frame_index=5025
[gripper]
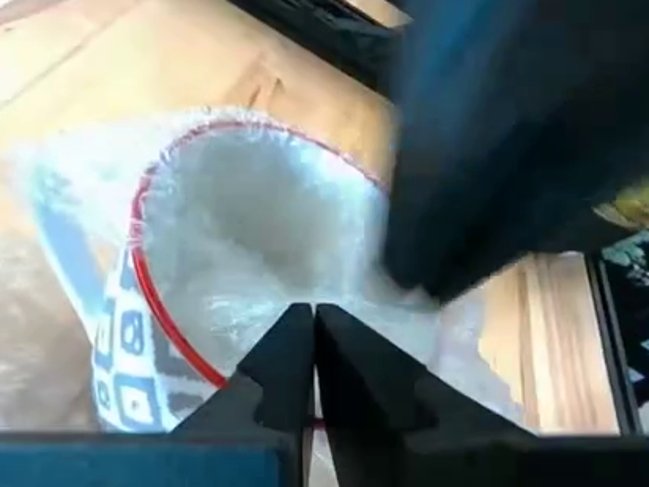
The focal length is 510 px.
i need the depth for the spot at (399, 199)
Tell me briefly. The spot at (399, 199) is at a depth of 4.4 inches.
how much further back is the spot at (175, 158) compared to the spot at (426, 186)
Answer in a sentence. Relative to the camera, the spot at (175, 158) is deeper than the spot at (426, 186) by 0.9 inches.
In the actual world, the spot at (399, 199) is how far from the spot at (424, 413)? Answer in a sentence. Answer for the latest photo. The vector from the spot at (399, 199) to the spot at (424, 413) has a length of 2.2 inches.
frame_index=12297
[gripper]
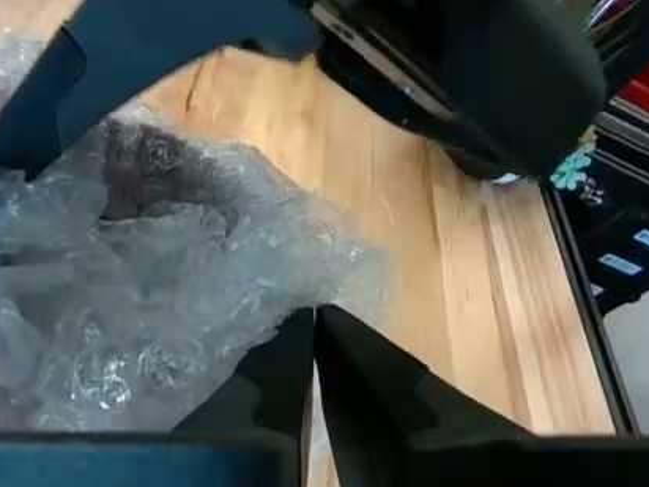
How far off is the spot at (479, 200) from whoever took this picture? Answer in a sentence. From the lens, the spot at (479, 200) is about 15.4 inches away.
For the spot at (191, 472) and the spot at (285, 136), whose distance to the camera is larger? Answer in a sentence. Seen from the camera, of the spot at (191, 472) and the spot at (285, 136) the further one is the spot at (285, 136).
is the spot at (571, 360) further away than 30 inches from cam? Nope
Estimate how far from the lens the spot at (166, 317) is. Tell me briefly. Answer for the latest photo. The spot at (166, 317) sits 4.5 inches from the camera.
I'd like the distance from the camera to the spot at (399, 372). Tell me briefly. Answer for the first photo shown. The camera depth at the spot at (399, 372) is 3.0 inches.
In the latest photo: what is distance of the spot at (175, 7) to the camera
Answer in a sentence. The camera sees the spot at (175, 7) at a depth of 3.5 inches.
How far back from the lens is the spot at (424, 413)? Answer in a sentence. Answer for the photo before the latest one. The camera is separated from the spot at (424, 413) by 2.5 inches.
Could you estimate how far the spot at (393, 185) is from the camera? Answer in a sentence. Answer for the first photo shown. The spot at (393, 185) has a depth from the camera of 4.4 inches.
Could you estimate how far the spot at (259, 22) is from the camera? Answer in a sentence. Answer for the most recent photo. The spot at (259, 22) appears at a camera distance of 3.7 inches.
